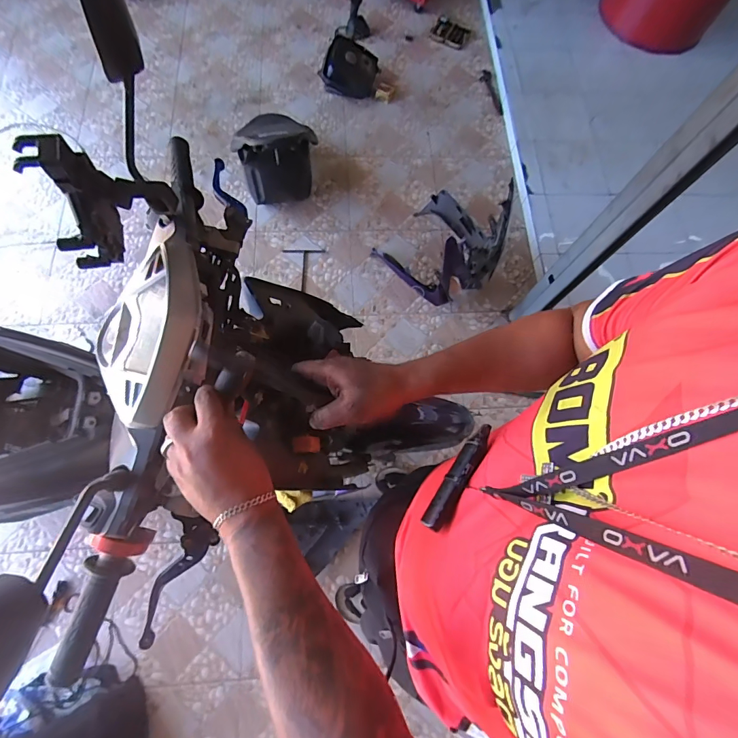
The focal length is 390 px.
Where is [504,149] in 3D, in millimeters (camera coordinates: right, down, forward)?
(667, -1078, 1933)

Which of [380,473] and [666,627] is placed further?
[380,473]

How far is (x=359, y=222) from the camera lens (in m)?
1.782

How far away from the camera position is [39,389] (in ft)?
3.404

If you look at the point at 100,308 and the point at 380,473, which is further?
the point at 100,308

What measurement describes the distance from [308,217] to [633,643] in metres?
1.812

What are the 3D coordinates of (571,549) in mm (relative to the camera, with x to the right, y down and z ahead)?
(122, 109, 238)

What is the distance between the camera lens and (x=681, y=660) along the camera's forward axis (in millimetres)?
165

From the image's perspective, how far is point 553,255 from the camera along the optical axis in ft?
5.616

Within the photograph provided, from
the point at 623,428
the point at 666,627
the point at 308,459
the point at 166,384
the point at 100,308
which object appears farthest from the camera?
the point at 100,308

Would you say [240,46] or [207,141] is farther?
[240,46]

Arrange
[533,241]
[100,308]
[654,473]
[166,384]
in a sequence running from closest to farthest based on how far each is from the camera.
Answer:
[654,473]
[166,384]
[100,308]
[533,241]

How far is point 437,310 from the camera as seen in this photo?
63.86 inches

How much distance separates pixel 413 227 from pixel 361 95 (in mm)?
868

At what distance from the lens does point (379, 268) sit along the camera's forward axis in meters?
1.671

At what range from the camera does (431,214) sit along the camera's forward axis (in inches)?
68.48

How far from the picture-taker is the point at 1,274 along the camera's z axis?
1534 mm

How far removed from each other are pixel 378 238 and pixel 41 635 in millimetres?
1823

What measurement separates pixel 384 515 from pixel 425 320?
44.06 inches

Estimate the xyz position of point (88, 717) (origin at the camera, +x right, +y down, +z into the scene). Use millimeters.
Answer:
(-755, 938, 1056)

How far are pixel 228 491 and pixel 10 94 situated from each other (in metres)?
2.651

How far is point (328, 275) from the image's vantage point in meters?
1.673

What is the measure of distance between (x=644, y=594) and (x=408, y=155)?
2070 millimetres
